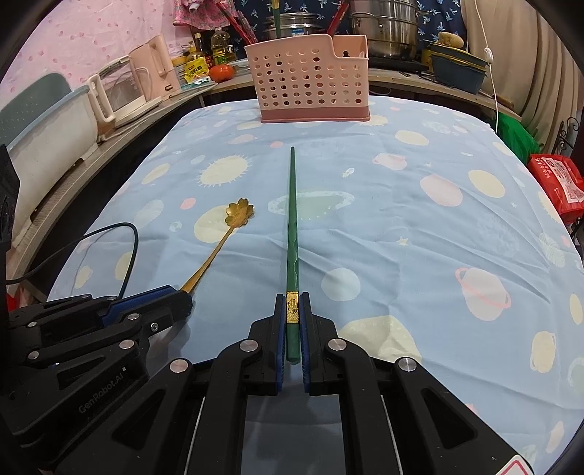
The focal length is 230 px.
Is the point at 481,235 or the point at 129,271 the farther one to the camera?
the point at 129,271

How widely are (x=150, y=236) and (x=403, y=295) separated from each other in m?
0.227

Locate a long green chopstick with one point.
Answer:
[292,219]

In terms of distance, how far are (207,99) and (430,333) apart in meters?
0.879

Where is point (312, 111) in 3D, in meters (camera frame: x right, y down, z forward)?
(0.030, -0.210, 0.311)

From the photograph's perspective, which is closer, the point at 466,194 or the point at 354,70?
the point at 466,194

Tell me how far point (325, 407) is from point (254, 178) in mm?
214

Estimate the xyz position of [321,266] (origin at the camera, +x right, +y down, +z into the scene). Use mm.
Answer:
(19, 13, 149)

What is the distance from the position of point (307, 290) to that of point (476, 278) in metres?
0.123

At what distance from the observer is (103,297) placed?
10.7cm

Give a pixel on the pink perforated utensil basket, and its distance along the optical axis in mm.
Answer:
(310, 76), 263 mm

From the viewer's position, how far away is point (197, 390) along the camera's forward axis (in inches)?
2.44

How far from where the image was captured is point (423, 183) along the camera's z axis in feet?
0.621

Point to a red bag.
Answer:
[558,182]

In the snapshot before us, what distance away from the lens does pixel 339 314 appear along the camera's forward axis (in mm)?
126

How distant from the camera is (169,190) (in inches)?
9.76

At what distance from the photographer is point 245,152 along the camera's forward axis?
27.4 centimetres

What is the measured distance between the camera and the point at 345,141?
25.7cm

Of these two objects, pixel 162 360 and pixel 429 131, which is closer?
pixel 162 360

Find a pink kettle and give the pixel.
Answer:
(153, 65)

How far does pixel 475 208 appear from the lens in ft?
0.526
